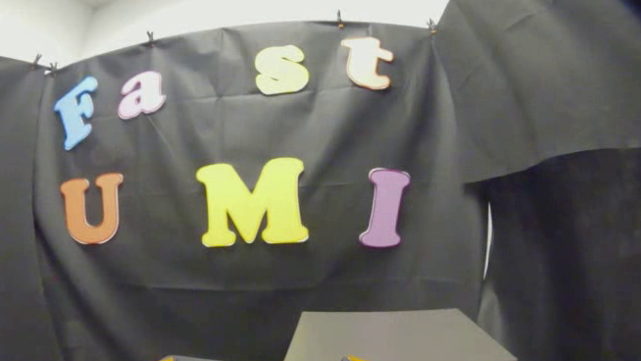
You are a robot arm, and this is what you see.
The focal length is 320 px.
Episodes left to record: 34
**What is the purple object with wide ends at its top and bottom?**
It is a decorative cut-out of the capital letter I.

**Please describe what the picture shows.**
The picture shows colourful letters spelling "Fast UMI" on a hanging black cloth, with a plain grey surface at the bottom of the view.

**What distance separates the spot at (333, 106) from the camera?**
111.6 cm.

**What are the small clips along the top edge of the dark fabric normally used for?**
Such clips are normally used to hold fabric or other light items in place.

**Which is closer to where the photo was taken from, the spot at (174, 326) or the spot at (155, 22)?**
The spot at (174, 326).

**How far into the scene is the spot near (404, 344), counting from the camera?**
45.5 cm.

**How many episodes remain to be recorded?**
There are 34 episodes left to record.

